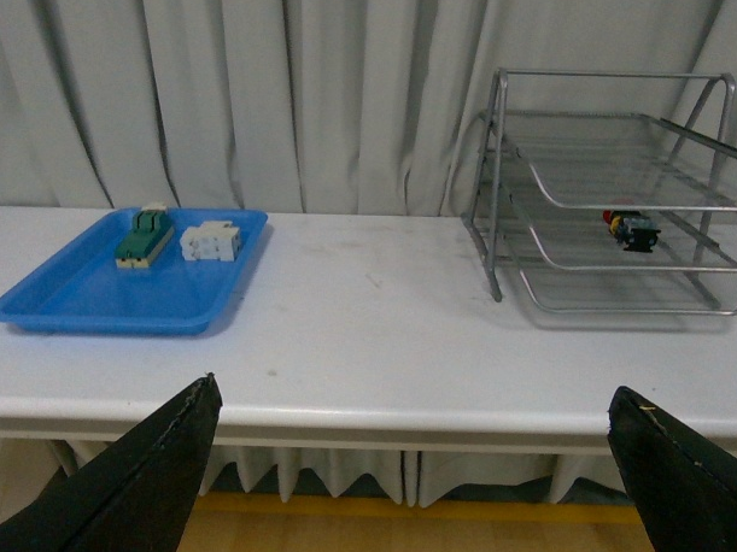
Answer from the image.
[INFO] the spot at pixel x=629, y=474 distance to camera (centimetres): 9.2
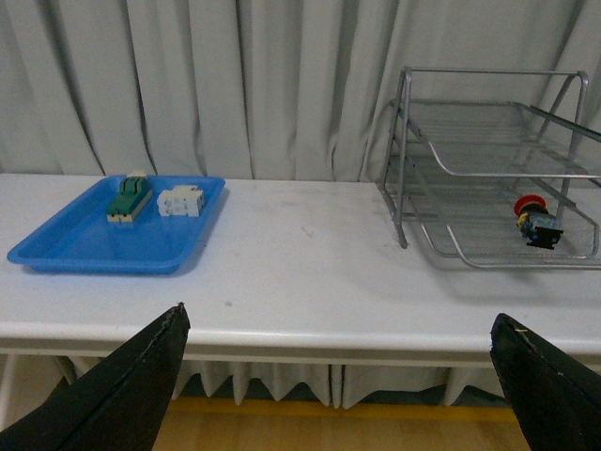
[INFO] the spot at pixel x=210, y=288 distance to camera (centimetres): 51.9
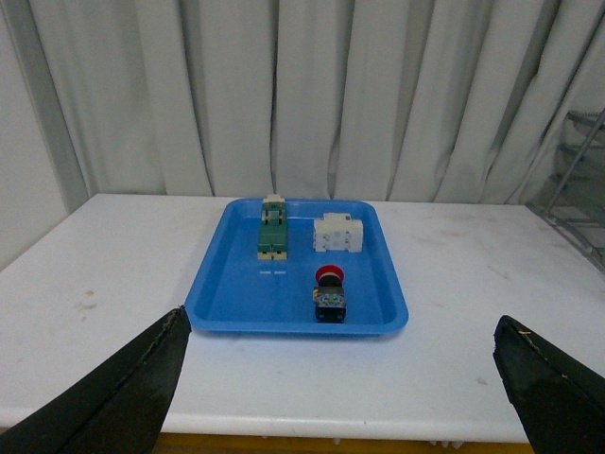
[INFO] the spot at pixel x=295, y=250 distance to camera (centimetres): 60.3
